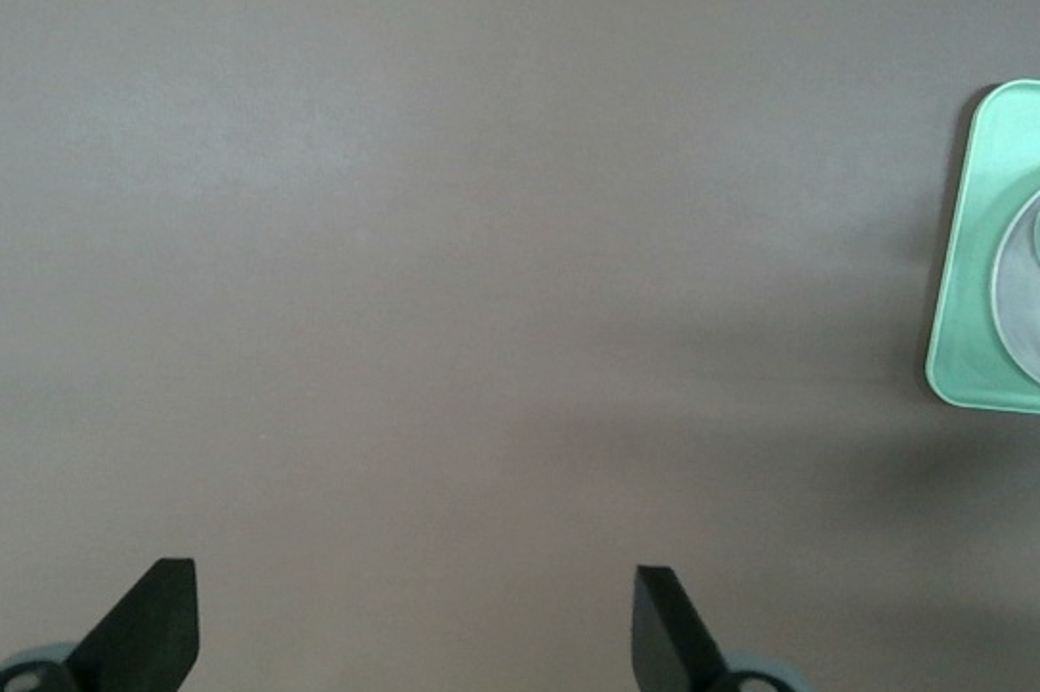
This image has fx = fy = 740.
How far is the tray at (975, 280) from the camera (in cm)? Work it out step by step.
Physical size: about 26.5 cm
Opposite edges: (996, 86), (996, 410)
Size in the image = 410 - 86 = 324 px
Distance = focal length * physical size / size in the image = 740 * 26.5 / 324 = 60.5 cm
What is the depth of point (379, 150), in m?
0.606
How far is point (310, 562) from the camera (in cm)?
65.2
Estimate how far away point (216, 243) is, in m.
0.617
